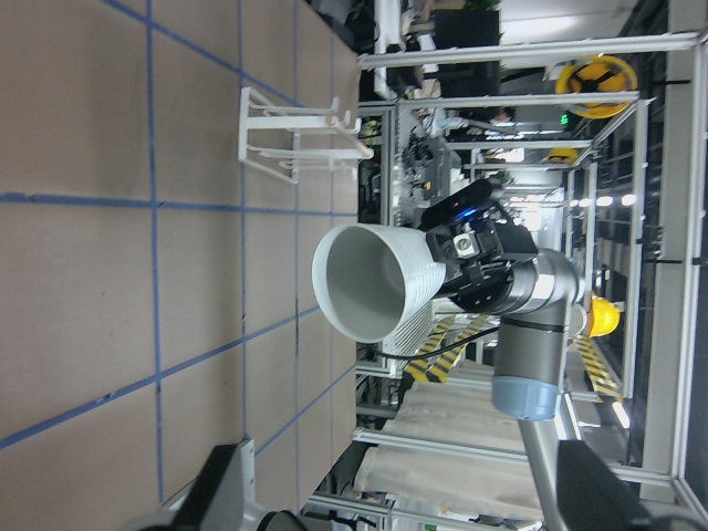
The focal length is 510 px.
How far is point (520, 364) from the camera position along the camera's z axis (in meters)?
0.592

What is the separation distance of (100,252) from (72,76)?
0.213m

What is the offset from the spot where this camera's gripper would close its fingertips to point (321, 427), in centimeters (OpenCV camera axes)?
(-10.8, 37.1, 121.4)

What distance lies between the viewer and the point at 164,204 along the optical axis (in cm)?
76.2

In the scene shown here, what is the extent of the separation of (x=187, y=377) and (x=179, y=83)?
18.26 inches

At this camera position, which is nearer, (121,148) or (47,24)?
(47,24)

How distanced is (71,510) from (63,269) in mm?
295

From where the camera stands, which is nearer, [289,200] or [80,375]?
[80,375]

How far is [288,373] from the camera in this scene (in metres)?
1.182

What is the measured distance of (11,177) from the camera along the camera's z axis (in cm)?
53.8

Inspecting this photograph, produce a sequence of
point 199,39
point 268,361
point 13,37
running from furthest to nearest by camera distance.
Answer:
point 268,361
point 199,39
point 13,37

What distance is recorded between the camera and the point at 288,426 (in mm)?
1183

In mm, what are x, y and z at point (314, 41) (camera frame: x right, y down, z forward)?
(-106, -565, 1281)

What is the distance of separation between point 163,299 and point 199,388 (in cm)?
18.3

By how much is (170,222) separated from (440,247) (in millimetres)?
481

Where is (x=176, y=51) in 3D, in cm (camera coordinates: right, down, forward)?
(-27.3, -32.7, 77.6)

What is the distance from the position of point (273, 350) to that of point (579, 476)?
1015 mm

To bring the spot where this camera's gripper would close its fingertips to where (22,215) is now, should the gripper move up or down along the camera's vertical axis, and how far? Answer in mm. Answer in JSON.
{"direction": "up", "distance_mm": 114}

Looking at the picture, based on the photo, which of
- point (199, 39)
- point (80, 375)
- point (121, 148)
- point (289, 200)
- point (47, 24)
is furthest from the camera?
point (289, 200)

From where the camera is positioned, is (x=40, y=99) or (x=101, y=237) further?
(x=101, y=237)

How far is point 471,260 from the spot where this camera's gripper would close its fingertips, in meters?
0.338

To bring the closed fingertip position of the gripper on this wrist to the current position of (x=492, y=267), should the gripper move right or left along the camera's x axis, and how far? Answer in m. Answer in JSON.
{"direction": "right", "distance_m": 0.119}

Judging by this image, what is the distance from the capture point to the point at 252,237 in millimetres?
1015

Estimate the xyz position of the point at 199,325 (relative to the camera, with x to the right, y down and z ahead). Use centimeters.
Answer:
(-26.2, 9.7, 85.5)

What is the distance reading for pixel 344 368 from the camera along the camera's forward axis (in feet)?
5.054

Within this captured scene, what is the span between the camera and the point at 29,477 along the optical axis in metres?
0.569

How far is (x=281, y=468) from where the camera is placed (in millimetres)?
1153
